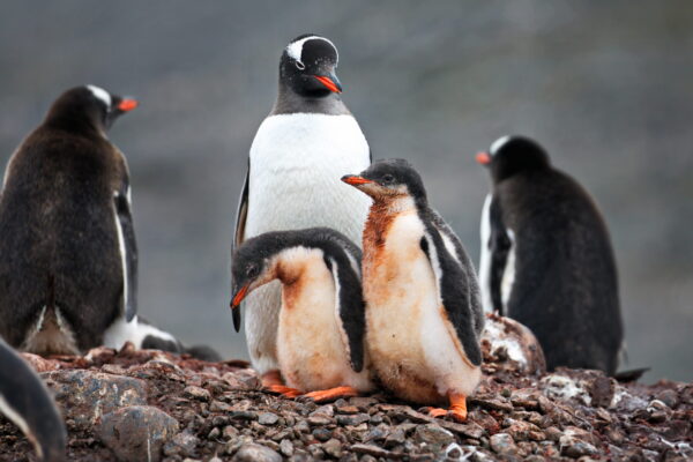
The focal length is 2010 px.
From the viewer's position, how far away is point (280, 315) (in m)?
7.66

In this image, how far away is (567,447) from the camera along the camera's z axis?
694 cm

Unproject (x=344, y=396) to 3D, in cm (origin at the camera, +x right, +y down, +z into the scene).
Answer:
(-1, 60, 730)

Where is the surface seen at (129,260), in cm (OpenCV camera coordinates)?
(-144, 20, 1332)

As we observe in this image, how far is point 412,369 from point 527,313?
7069 mm

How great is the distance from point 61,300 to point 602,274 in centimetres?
397

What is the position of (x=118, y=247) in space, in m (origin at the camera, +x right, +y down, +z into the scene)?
(-1.49, 0.11, 13.09)

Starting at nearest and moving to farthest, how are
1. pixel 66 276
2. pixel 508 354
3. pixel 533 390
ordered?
pixel 533 390
pixel 508 354
pixel 66 276

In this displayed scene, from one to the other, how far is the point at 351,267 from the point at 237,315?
1.10 metres

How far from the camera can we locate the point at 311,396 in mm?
7270

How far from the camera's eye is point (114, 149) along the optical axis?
13.9 meters

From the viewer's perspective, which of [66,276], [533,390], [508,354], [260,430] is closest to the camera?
[260,430]

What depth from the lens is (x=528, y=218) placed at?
47.9ft

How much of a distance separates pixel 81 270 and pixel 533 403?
5.42 m

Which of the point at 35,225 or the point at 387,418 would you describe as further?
the point at 35,225

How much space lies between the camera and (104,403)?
7.04m

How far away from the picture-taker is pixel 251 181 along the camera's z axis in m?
9.20

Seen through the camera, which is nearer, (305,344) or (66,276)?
(305,344)

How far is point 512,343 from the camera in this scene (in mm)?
10109

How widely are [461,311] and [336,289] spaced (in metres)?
0.57

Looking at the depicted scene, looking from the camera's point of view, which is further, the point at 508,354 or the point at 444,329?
the point at 508,354

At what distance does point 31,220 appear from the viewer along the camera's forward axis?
1254 centimetres

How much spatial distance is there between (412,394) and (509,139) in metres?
10.5
